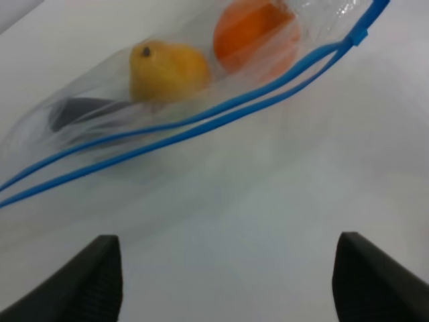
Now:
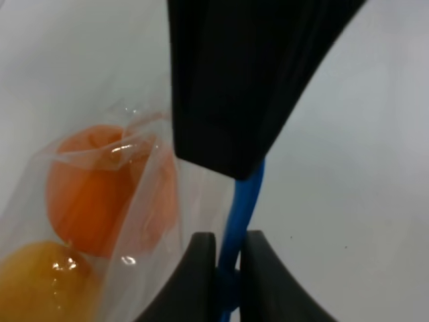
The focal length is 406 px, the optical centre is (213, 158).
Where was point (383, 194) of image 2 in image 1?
[403, 110]
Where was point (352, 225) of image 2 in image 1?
[379, 119]
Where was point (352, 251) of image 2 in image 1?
[374, 131]
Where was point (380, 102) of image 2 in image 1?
[423, 64]
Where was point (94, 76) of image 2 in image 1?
out of view
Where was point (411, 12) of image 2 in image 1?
out of view
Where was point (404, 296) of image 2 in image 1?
[392, 160]
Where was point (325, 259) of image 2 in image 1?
[357, 130]
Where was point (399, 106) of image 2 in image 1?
out of view
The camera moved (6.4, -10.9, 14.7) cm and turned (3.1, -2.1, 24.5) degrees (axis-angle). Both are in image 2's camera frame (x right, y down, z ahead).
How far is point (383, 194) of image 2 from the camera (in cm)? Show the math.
Match in image 1: (403, 110)
Lens distortion: small
Without the rotation = (403, 110) rotated by (-3.1, 2.1, -24.5) degrees = (386, 53)
Parallax in y = 53 - 194 = -141 px
Pixels from centre = 53 - 158 = -105 px
Depth = (focal length * move down - pixels from centre * move ahead) / parallax = (406 * (-10.9) - (-105) * 14.7) / (-141) = (-4425.4 - (-1543.5)) / (-141) = -2881.9 / (-141) = 20.4 cm
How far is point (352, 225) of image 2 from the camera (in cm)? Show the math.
Match in image 1: (379, 119)
Lens distortion: small
Without the rotation = (379, 119) rotated by (-3.1, 2.1, -24.5) degrees = (368, 71)
Parallax in y = 71 - 225 = -154 px
Pixels from centre = 71 - 158 = -87 px
Depth = (focal length * move down - pixels from centre * move ahead) / parallax = (406 * (-10.9) - (-87) * 14.7) / (-154) = (-4425.4 - (-1278.9)) / (-154) = -3146.5 / (-154) = 20.4 cm
